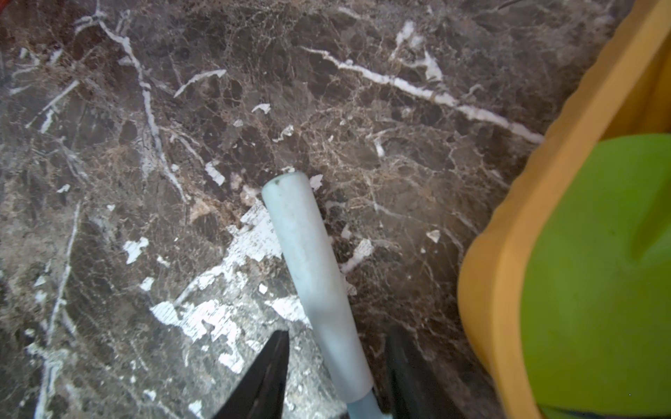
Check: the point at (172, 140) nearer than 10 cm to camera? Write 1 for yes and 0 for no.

0

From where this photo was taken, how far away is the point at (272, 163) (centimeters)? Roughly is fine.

15 cm

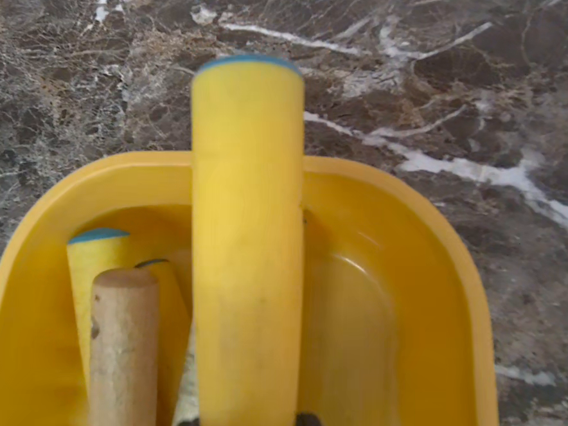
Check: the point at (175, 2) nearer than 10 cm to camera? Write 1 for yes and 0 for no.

0

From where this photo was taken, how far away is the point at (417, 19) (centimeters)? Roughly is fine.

24 cm

